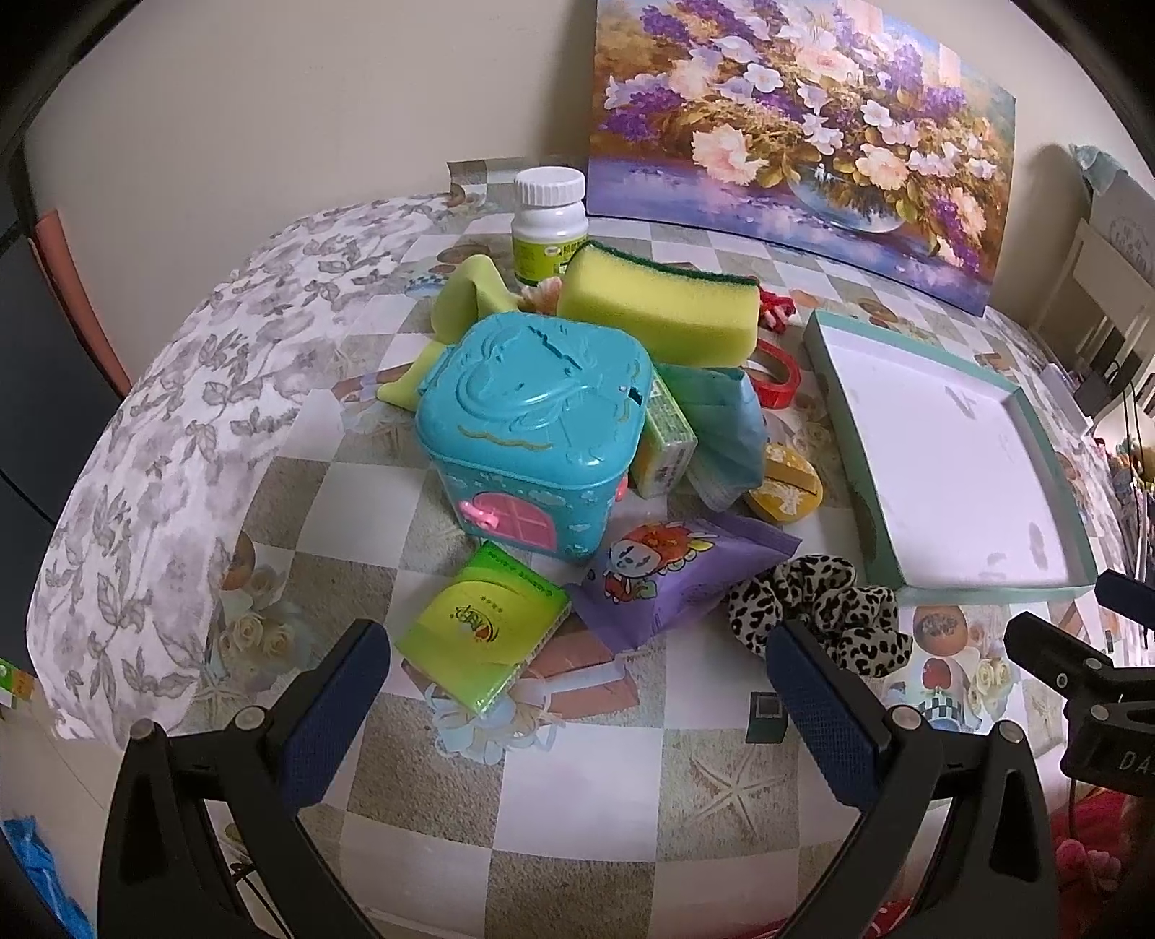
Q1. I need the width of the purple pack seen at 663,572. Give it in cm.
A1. Roughly 4.6 cm.

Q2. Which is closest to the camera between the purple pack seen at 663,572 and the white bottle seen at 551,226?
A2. The purple pack is nearer.

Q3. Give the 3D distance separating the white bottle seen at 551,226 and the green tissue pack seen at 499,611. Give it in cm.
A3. About 25.7 cm, straight-line.

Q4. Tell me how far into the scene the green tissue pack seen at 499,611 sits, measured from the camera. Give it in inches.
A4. Roughly 6.9 in from the viewpoint.

